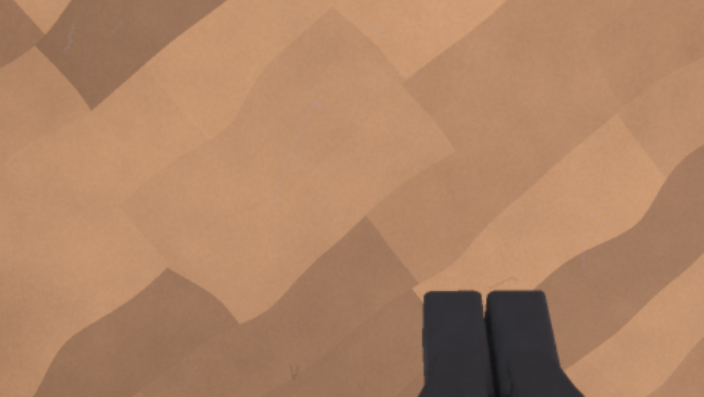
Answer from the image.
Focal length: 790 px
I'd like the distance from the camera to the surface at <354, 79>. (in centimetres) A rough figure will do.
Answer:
about 18 centimetres
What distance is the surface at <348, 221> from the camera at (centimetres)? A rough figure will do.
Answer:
about 19 centimetres
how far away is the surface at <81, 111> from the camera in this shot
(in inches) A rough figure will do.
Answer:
about 7 inches
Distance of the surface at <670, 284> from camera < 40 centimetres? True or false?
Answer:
true
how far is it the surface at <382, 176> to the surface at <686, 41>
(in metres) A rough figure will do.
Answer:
about 0.08 metres
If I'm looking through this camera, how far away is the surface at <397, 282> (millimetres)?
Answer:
about 191 millimetres
